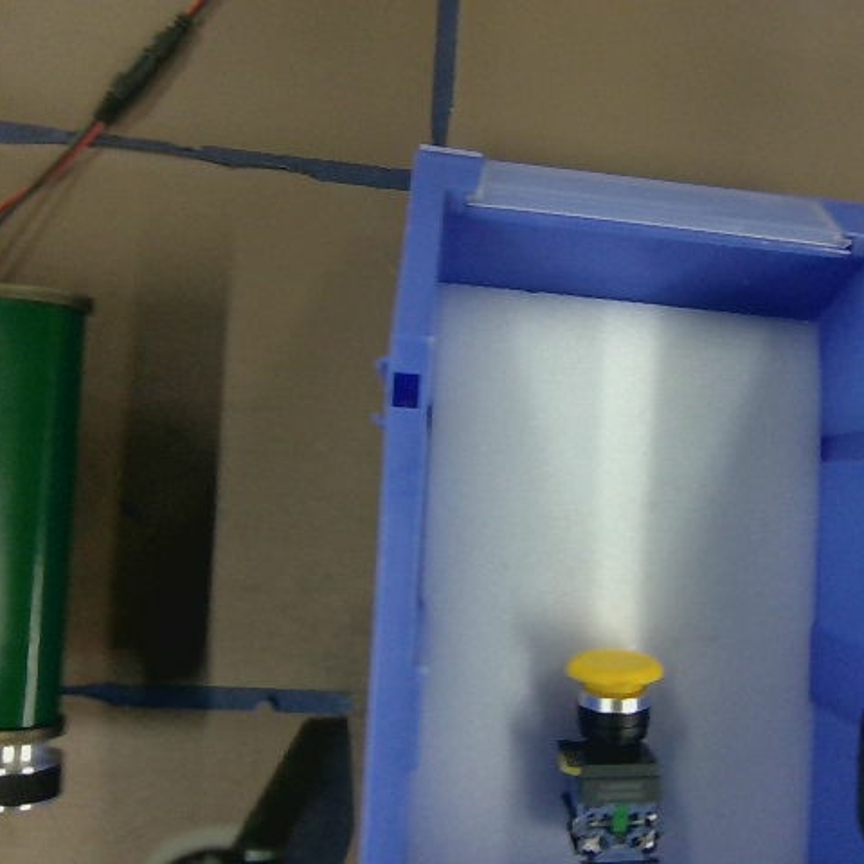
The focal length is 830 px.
(1) Which way is the yellow-capped button from the gripper, left or right?
Solution: right
(2) How far forward is the yellow-capped button, measured from the fingertips along where the gripper points? Don't use digits.
Solution: one hundred ninety-six millimetres
